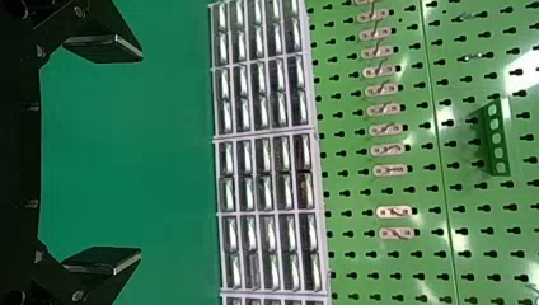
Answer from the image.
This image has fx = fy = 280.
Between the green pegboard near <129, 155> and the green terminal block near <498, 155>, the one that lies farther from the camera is the green terminal block.
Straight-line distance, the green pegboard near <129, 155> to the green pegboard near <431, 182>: 63.0 centimeters.
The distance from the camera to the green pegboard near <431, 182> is 63.6 centimeters.
